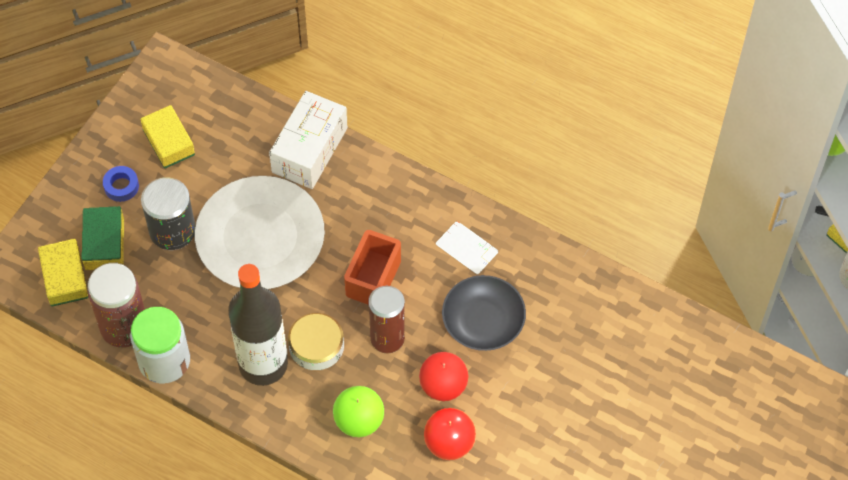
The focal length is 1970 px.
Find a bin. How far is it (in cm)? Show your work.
Position in the image: (372, 265)
Edges: (358, 300), (387, 236)
Span in the image = √((387 − 358)² + (300 − 236)²) = 70 px
True span ≈ 11.1 cm
Distance = focal length × true span / span in the image = 1970 × 11.1 / 70 = 312.4 cm
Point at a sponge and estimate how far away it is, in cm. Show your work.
Position in the image: (63, 272)
Edges: (57, 243), (69, 302)
Span in the image = √((69 − 57)² + (302 − 243)²) = 60 px
True span ≈ 9.7 cm
Distance = focal length × true span / span in the image = 1970 × 9.7 / 60 = 318.5 cm
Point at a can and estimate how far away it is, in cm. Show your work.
Position in the image: (316, 341)
Edges: (316, 313), (316, 369)
Span in the image = 369 − 313 = 56 px
True span ≈ 8.8 cm
Distance = focal length × true span / span in the image = 1970 × 8.8 / 56 = 309.6 cm
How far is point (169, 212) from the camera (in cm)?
301.4
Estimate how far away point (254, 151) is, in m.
3.194
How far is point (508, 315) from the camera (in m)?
3.049
